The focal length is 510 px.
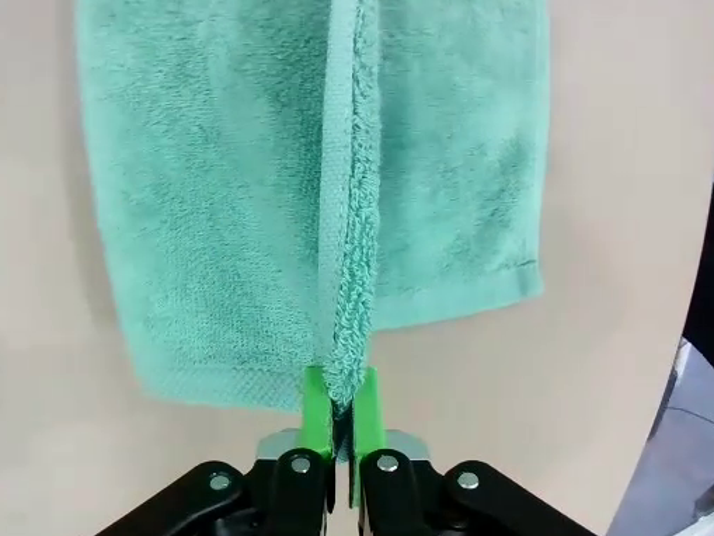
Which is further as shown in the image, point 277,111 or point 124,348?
point 124,348

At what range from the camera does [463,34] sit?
7.89 inches

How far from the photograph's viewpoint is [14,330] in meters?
0.199

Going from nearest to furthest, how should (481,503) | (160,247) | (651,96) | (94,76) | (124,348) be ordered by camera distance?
(481,503) → (94,76) → (160,247) → (124,348) → (651,96)

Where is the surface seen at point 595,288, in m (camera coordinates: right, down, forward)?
(0.136, 0.011, 0.270)

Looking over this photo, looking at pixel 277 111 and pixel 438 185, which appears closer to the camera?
pixel 277 111

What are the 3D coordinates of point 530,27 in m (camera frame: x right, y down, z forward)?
(0.081, -0.109, 0.206)

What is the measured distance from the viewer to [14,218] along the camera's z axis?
0.602ft

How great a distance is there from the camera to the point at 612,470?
34.1 centimetres

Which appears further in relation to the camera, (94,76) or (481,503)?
(94,76)

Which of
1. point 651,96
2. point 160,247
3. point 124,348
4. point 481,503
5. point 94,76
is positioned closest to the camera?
point 481,503

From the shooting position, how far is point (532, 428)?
0.971 ft

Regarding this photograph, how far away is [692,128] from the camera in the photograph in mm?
252

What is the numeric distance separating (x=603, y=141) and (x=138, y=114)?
8.71 inches

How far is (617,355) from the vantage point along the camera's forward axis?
0.967 feet

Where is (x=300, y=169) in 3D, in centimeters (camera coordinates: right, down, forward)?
(-2.1, -3.8, 19.3)

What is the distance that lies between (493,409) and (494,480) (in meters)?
0.191

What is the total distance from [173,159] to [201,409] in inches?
4.84

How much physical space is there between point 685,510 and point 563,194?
294.0 centimetres

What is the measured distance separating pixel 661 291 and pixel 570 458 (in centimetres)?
13.0

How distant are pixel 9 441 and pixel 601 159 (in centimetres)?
34.8

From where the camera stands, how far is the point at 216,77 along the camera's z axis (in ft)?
0.581

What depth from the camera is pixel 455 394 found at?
0.270 metres
